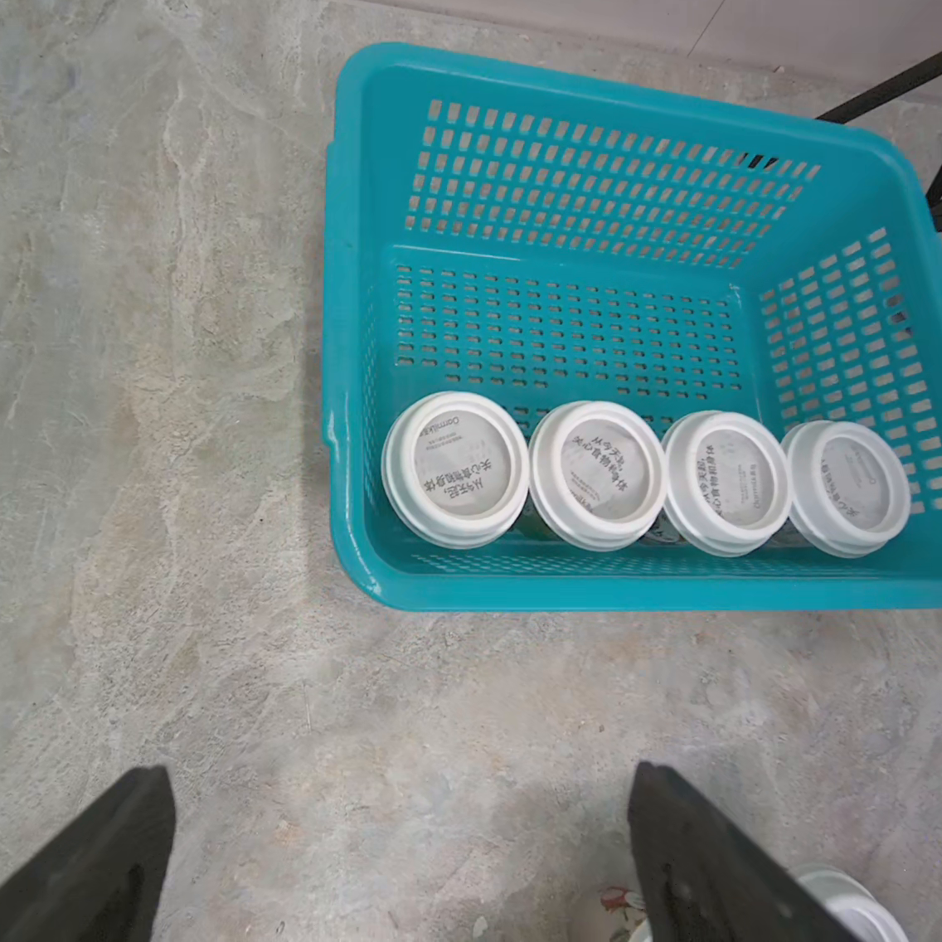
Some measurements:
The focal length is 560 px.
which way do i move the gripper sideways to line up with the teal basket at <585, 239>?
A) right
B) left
A
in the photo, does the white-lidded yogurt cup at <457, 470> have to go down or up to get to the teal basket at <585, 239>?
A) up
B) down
A
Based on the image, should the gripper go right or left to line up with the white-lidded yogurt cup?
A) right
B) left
A
